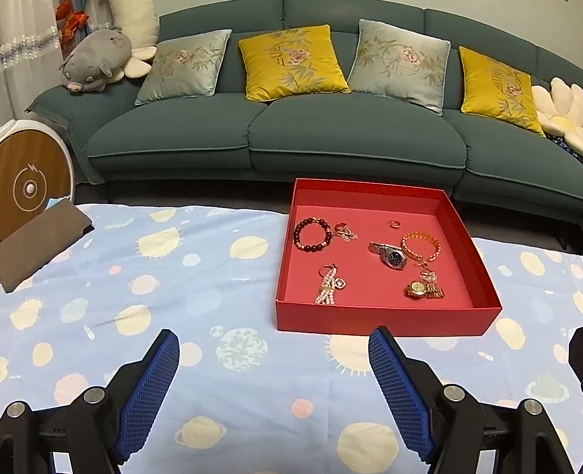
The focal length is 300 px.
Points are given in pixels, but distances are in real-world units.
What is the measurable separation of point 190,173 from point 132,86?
67.3 centimetres

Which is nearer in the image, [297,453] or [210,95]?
[297,453]

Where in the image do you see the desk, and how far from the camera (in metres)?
(225,397), 0.241 metres

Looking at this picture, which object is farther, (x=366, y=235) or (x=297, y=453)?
(x=366, y=235)

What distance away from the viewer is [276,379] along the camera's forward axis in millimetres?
258

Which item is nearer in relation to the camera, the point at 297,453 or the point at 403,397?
the point at 403,397

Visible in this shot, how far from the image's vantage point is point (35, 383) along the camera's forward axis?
219 mm

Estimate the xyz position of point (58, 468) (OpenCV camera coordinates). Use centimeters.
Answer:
(-21.7, 21.5, 15.2)

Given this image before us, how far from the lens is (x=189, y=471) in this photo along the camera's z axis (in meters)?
0.182

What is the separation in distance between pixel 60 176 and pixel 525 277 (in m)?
1.435

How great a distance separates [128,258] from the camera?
0.387 metres

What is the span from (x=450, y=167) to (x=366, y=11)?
93.5cm

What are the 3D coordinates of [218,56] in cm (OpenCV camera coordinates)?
(-31.6, -82.3, 116.2)

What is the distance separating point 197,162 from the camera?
97.3 centimetres

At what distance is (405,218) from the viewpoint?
457 millimetres

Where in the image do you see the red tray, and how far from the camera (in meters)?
(386, 316), 0.270 meters

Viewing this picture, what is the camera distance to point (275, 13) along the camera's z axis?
3.991 feet

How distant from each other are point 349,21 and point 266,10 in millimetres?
412

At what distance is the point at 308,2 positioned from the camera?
3.825ft
